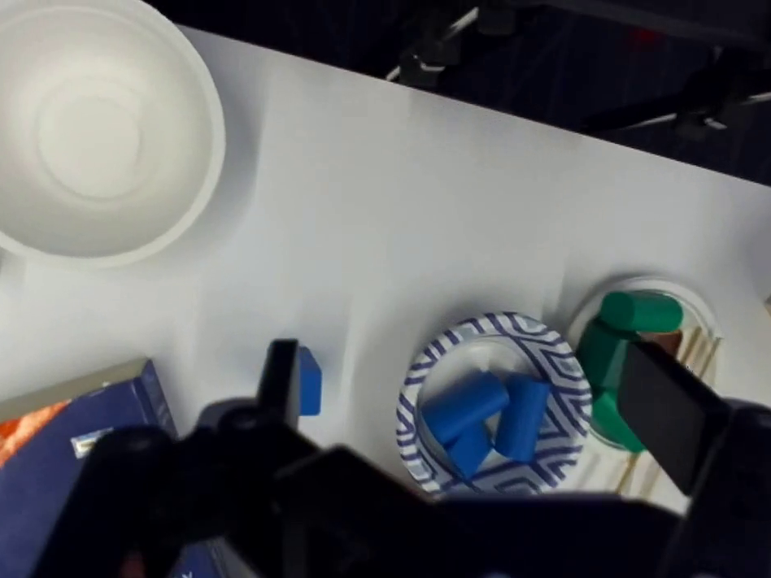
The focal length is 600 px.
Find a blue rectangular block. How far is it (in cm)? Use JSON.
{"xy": [473, 401], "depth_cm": 43.9}
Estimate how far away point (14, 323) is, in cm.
39.5
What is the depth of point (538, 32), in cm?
122.4
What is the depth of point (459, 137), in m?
0.437
